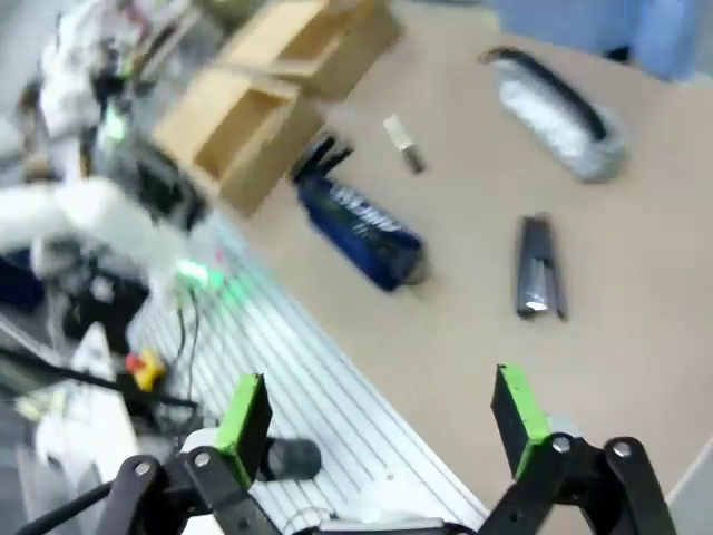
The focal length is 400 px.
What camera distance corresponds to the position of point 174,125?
0.845m

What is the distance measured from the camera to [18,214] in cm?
56.9

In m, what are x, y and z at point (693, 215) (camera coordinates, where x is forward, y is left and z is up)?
(0.351, -0.391, 0.070)

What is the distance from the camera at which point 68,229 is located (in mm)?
684

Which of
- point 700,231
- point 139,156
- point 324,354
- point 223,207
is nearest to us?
point 700,231

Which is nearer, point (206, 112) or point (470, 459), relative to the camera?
point (470, 459)

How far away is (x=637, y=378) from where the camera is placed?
337 millimetres

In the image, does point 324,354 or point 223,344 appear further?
point 223,344

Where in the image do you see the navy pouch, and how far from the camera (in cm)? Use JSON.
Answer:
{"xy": [359, 233], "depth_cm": 49.3}

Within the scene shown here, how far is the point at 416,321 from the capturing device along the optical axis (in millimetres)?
494

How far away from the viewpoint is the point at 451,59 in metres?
0.635

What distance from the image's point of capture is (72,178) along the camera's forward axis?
199.2 cm

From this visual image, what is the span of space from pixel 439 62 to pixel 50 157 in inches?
123.95

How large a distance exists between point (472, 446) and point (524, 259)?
21.4 cm

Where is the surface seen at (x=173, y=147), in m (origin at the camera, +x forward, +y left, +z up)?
(0.813, 0.410, 0.286)

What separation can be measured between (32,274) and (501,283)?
274.6cm

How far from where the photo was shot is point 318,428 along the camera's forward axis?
658 millimetres

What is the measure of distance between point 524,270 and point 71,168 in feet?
8.983
